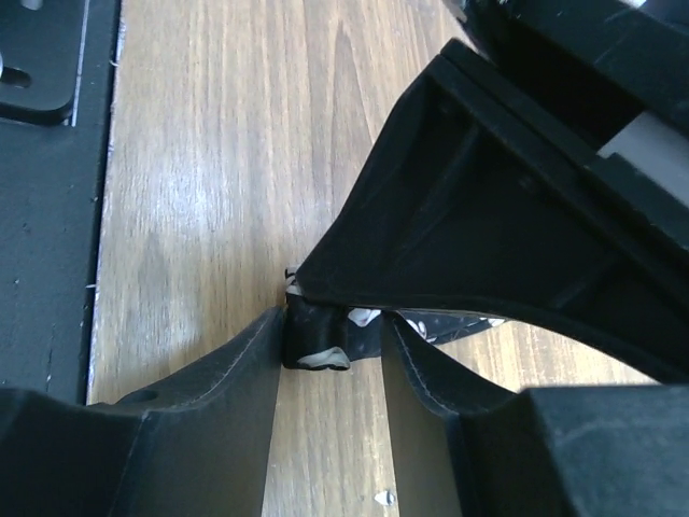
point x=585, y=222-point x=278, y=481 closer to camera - Point x=585, y=222
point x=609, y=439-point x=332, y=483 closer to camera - Point x=609, y=439
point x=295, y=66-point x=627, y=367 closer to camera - Point x=295, y=66
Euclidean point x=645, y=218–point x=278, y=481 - 14.8cm
